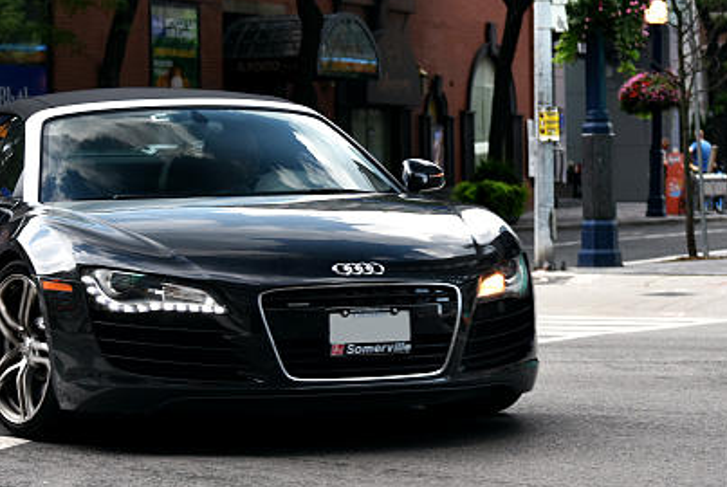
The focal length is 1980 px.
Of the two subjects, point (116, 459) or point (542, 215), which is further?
point (542, 215)

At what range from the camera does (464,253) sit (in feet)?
27.1

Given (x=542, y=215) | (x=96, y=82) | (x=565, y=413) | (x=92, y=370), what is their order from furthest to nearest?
(x=96, y=82) > (x=542, y=215) > (x=565, y=413) > (x=92, y=370)

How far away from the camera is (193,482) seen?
741 centimetres

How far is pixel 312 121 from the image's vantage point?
9802 mm

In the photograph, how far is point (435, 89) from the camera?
47657 millimetres

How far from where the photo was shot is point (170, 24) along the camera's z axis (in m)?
37.6

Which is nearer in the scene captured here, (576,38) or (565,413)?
(565,413)

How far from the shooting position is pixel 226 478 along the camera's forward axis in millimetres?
7477

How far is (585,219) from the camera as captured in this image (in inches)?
935

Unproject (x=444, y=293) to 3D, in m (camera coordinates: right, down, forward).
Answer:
(0.33, 0.20, 8.12)

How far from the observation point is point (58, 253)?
817 centimetres

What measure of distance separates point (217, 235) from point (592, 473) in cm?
178

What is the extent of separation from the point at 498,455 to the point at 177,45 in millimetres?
30394

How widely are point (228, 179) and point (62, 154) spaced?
0.80m

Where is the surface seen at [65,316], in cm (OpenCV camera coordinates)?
(-121, 30, 804)

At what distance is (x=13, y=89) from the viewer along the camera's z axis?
33.9m

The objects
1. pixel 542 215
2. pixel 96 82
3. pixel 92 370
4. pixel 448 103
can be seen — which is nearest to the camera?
pixel 92 370

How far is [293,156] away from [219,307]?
173 cm

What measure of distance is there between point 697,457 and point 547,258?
14627 millimetres

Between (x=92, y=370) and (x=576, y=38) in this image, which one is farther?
(x=576, y=38)

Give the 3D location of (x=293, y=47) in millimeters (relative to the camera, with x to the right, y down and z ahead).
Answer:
(-1357, -3776, 38200)

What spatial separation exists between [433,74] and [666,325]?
32498mm
